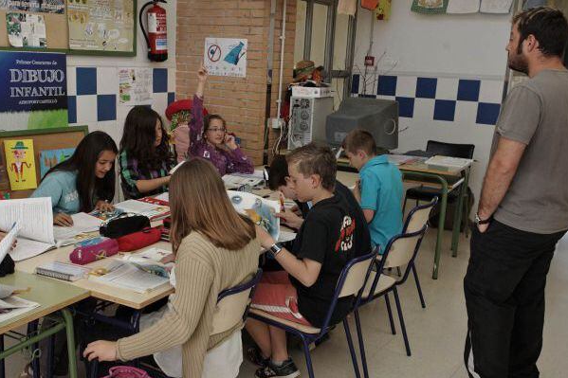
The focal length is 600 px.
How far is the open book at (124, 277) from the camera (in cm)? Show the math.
Opposite edges: (89, 276), (169, 284)
True size ≈ 29.2 cm
Size in pixels = √((169 − 89)² + (284 − 276)²) = 80 px
Depth = focal length × true size / size in pixels = 600 × 29.2 / 80 = 219.0 cm
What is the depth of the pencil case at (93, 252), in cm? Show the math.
Opposite edges: (68, 258), (117, 241)
True size ≈ 20.4 cm
Size in pixels = √((117 − 68)² + (258 − 241)²) = 52 px
Depth = focal length × true size / size in pixels = 600 × 20.4 / 52 = 235.4 cm
